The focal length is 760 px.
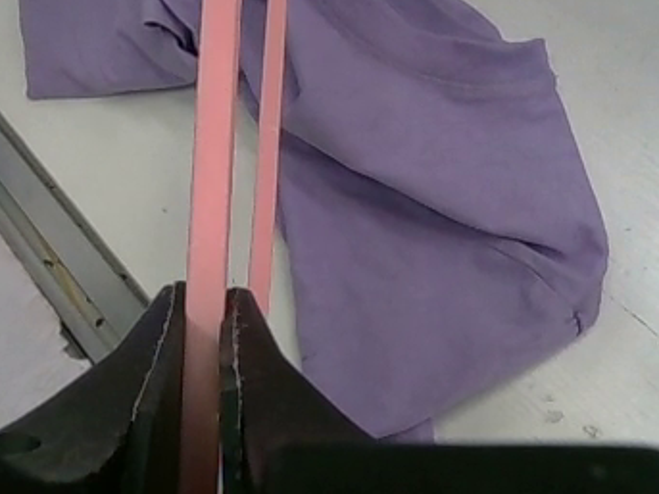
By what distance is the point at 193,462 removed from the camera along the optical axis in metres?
0.117

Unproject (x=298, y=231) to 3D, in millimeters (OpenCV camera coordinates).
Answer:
(-16, -8, 369)

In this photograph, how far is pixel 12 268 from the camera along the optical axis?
0.404 m

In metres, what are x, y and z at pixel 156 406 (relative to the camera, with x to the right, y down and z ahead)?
(-0.021, 0.019, 0.091)

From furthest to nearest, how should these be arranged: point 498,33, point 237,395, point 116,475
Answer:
point 498,33
point 237,395
point 116,475

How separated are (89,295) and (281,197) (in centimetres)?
11.8

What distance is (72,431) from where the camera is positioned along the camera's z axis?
0.075 metres

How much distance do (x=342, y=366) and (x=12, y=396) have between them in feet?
0.571

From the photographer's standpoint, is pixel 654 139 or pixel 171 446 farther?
pixel 654 139

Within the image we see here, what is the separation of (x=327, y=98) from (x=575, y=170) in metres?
0.117

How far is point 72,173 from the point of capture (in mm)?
420

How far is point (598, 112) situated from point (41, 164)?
0.303 m

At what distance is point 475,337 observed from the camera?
335 mm

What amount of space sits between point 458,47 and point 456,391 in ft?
0.532

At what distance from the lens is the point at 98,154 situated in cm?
42.1

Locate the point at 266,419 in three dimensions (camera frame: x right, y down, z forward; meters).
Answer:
(-0.007, 0.019, 0.083)

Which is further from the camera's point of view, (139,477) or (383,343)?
(383,343)

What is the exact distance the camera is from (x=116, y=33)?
0.414m

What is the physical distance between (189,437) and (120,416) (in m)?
0.038

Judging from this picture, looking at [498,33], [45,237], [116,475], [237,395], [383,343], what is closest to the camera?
[116,475]

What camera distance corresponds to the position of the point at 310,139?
349 mm

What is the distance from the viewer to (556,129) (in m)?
0.363

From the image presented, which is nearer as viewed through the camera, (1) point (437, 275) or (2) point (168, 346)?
(2) point (168, 346)
